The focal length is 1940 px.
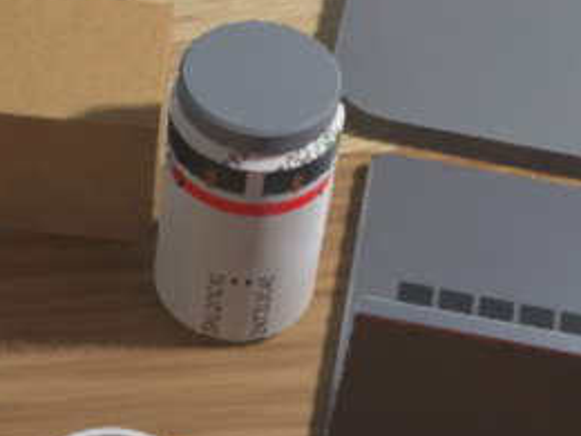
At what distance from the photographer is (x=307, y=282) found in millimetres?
902

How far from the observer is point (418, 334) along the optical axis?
2.257 feet

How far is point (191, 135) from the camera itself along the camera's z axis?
82.5 centimetres

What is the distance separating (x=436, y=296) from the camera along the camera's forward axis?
929 mm

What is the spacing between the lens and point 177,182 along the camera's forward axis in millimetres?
849

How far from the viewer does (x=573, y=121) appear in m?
1.03

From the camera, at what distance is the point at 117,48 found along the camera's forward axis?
3.011 feet

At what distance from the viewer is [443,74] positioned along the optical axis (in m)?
1.04

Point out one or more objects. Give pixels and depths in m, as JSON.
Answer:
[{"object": "jar", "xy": [246, 177], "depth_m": 0.822}, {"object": "tray", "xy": [510, 25], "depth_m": 1.072}]

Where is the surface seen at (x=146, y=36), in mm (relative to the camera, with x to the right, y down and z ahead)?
(-69, -87, 925)
